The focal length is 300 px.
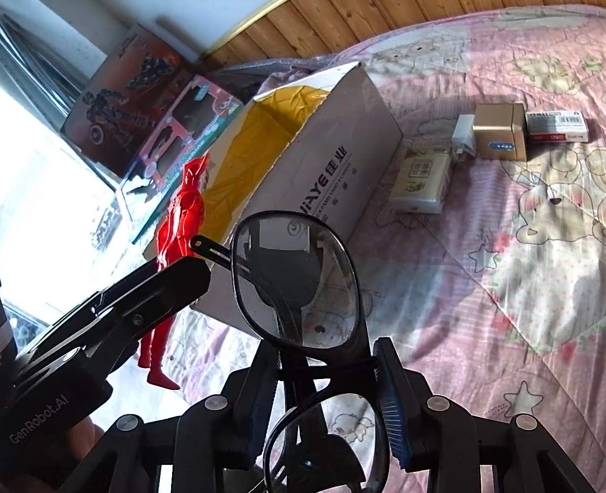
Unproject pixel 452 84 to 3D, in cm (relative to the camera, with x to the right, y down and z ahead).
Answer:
(21.6, -24.6, 36.8)

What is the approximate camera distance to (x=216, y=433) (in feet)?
0.216

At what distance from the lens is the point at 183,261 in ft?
0.403

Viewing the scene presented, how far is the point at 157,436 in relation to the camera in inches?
2.55

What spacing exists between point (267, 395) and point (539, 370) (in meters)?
0.188

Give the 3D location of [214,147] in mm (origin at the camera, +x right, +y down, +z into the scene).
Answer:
(-139, -154, 442)

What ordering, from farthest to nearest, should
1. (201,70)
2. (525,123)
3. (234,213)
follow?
(201,70), (234,213), (525,123)

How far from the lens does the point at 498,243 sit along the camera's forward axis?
0.221 m

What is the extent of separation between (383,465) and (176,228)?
0.478 feet

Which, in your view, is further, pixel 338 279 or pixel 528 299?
pixel 528 299

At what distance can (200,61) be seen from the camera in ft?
2.846

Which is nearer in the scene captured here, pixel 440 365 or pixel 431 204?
pixel 440 365

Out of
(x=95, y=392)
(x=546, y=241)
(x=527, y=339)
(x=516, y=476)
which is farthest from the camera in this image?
(x=546, y=241)

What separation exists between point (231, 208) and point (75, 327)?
0.359 m

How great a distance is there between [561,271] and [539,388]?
0.092 metres

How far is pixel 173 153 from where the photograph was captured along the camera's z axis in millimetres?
790

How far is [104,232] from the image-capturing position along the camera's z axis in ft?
17.435

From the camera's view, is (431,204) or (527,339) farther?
(431,204)

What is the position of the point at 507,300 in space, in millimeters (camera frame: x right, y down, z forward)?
(157, 40, 192)

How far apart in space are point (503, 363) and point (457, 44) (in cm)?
54.7

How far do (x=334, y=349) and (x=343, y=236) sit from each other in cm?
22.4

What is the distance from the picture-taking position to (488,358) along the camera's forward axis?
0.180 meters

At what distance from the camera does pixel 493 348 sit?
181mm
